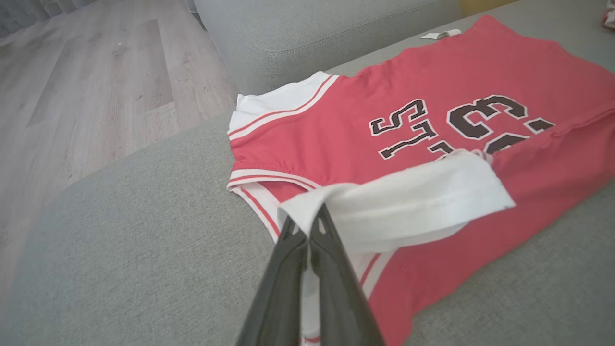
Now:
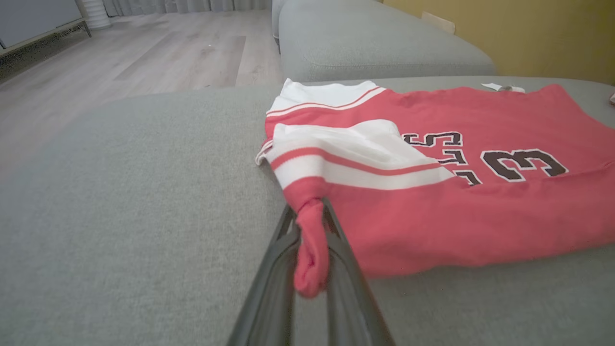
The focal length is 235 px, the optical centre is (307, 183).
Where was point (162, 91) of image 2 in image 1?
[91, 120]
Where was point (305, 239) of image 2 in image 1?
moved
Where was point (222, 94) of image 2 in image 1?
[196, 151]
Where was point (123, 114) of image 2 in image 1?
[86, 226]
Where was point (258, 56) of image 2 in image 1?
[182, 41]
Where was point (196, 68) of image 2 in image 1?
[117, 79]
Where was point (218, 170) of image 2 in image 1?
hidden
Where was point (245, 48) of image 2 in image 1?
[162, 34]
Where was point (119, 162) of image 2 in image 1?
[129, 320]
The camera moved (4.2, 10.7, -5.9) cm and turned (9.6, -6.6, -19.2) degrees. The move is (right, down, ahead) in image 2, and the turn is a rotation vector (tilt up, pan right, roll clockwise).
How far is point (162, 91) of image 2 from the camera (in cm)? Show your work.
Match in image 1: (91, 120)
Lens distortion: too large to triangulate
Depth ≈ 122.1 cm
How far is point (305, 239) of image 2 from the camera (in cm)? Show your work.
Match in image 1: it moved, so can't triangulate
Depth ≈ 7.8 cm
